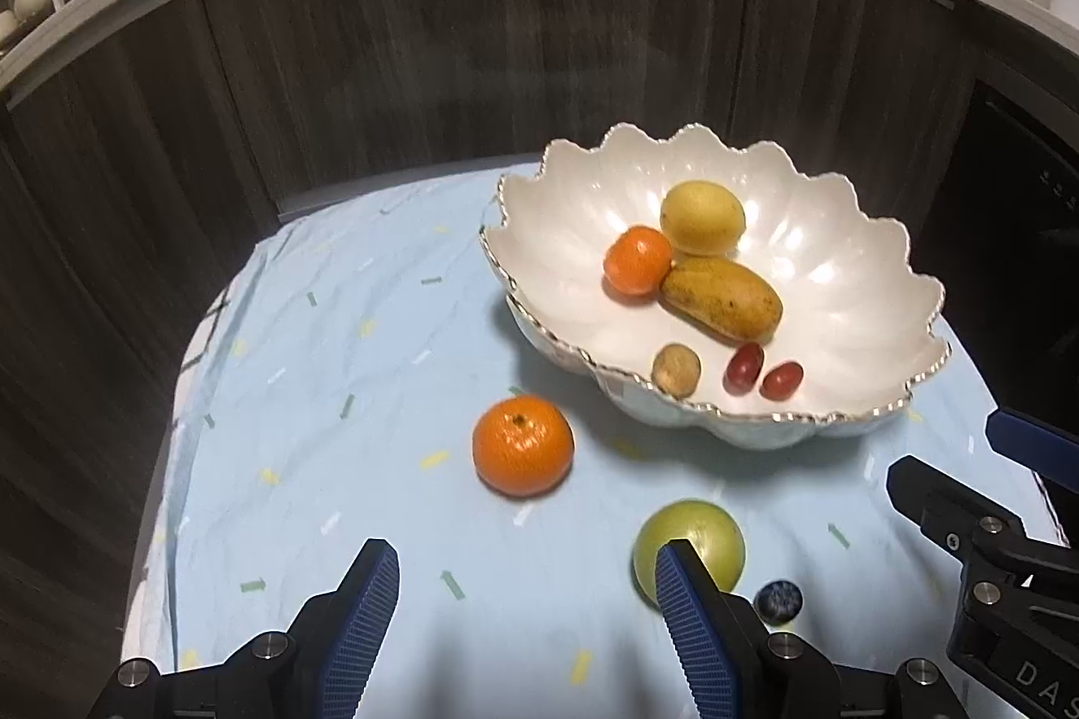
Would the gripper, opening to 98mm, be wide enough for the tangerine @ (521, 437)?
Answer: Yes.
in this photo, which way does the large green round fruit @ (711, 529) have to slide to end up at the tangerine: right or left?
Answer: Left.
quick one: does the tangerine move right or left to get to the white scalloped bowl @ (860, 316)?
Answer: Right.
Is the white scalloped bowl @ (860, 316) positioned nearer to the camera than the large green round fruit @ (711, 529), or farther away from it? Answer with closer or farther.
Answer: Farther.
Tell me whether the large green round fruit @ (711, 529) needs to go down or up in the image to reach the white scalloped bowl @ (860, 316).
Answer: Up.
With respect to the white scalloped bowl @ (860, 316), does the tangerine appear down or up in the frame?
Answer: Down.
